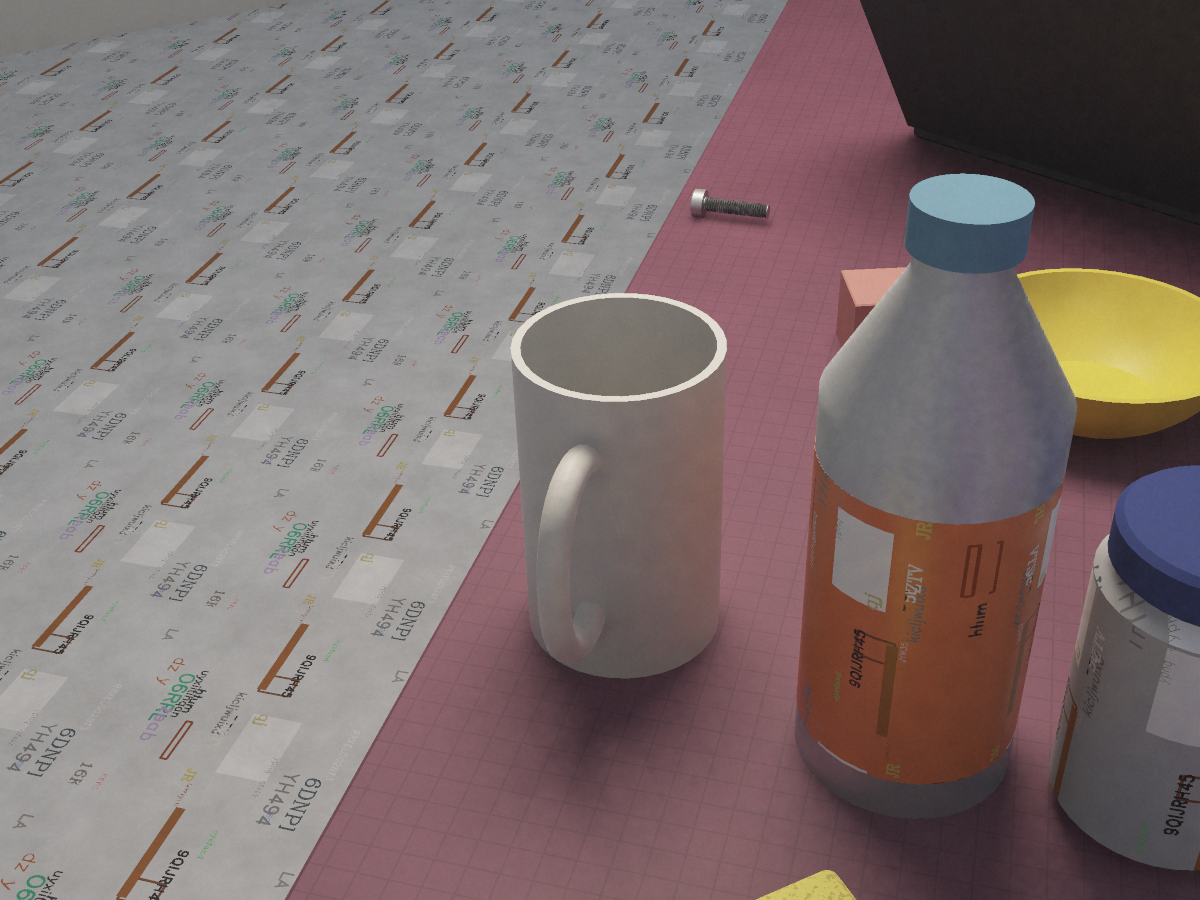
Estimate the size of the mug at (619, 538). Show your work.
Real span: about 12.8 cm
Edges: (619, 293), (619, 677)
Span in pixels = 677 - 293 = 384 px
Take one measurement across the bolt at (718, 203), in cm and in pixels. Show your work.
Real span: about 4.2 cm
Edges: (690, 203), (768, 204)
Span in pixels = sqrt((768 - 690)^2 + (204 - 203)^2) = 78 px
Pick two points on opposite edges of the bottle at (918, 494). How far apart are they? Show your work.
Real span: about 6.5 cm
Edges: (812, 486), (1058, 505)
Span in pixels = sqrt((1058 - 812)^2 + (505 - 486)^2) = 247 px
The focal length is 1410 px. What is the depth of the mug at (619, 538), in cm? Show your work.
Depth = focal length * real span / span in pixels = 1410 * 12.8 / 384 = 47.0 cm
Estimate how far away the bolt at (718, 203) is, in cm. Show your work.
Depth = focal length * real span / span in pixels = 1410 * 4.2 / 78 = 75.9 cm
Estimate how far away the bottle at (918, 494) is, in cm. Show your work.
Depth = focal length * real span / span in pixels = 1410 * 6.5 / 247 = 37.1 cm
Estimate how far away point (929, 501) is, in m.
0.359
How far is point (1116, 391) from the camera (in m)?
0.610
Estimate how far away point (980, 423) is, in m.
0.350
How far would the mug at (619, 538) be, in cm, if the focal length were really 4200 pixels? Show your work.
Depth = focal length * real span / span in pixels = 4200 * 12.8 / 384 = 140.0 cm
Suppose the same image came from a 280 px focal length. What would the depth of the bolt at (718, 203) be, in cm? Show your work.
Depth = focal length * real span / span in pixels = 280 * 4.2 / 78 = 15.1 cm
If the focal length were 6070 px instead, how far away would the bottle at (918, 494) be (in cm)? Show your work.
Depth = focal length * real span / span in pixels = 6070 * 6.5 / 247 = 159.7 cm
